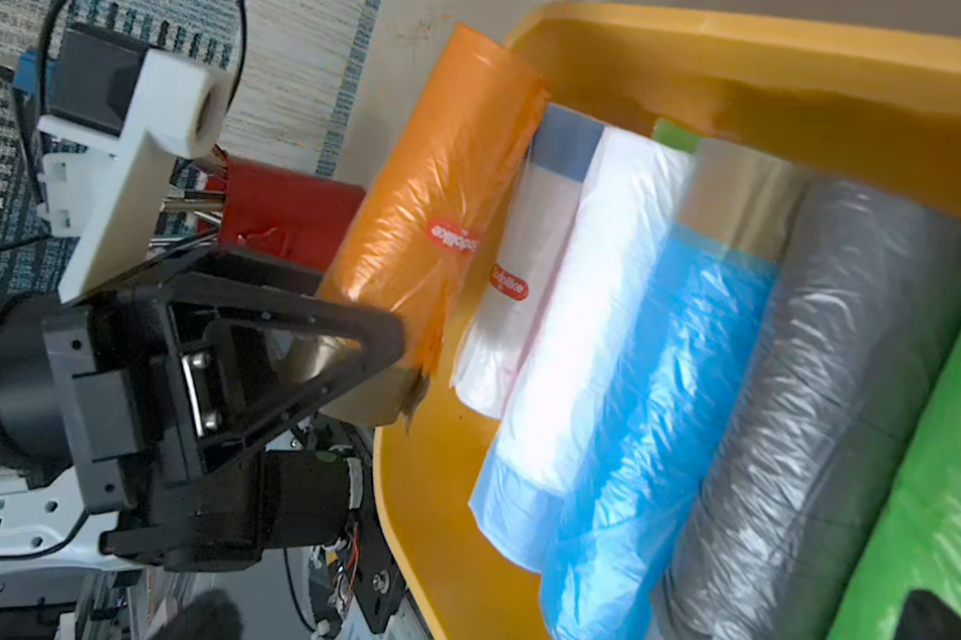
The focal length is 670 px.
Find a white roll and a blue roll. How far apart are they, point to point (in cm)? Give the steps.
White roll: at (639, 171), depth ≈ 22.3 cm
Blue roll: at (698, 320), depth ≈ 19.1 cm
Offset in the image plane ≈ 4.5 cm
Depth offset = 22.3 - 19.1 = 3.2 cm
Total distance = √(offset in the image plane² + depth offset²) = √(4.5² + 3.2²) = 5.5 cm
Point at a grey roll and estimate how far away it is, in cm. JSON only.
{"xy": [870, 300], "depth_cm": 15.2}
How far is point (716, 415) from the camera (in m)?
0.193
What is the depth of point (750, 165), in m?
0.186
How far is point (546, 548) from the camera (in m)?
0.229
